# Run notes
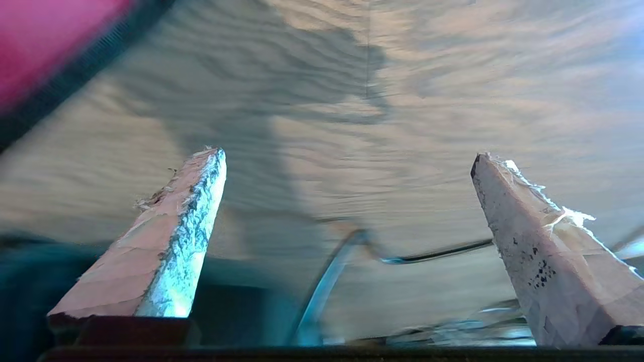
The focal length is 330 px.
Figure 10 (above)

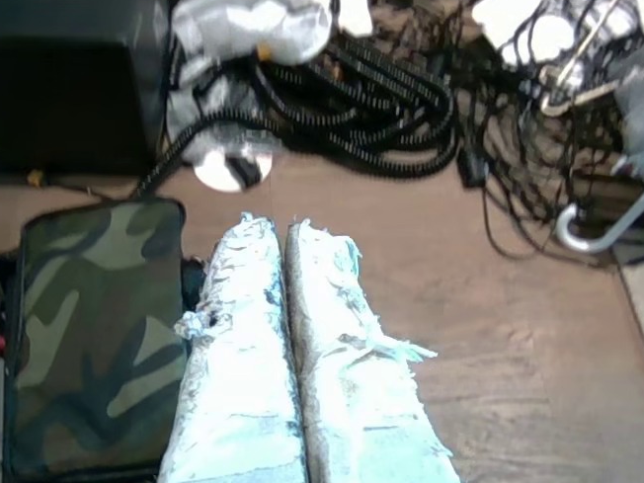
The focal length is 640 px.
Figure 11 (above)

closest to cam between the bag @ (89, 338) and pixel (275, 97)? bag @ (89, 338)
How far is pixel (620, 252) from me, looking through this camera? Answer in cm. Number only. 86.9
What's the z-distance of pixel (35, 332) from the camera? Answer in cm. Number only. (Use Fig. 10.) 27.4
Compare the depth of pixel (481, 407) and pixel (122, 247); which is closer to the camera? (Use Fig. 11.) pixel (122, 247)
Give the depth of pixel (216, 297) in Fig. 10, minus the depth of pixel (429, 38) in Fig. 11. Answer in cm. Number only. -68.3
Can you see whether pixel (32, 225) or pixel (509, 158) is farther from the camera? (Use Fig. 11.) pixel (509, 158)
